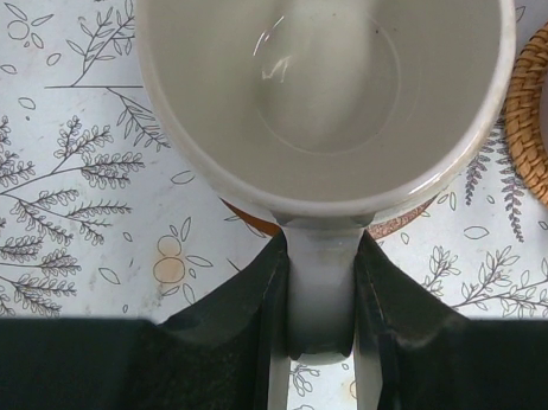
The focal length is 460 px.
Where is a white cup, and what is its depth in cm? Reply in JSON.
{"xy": [326, 29], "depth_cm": 14.5}
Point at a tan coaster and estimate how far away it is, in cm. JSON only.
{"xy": [535, 170], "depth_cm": 18.7}
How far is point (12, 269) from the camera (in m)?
0.183
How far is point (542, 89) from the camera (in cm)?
17.9
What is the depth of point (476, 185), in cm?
19.3
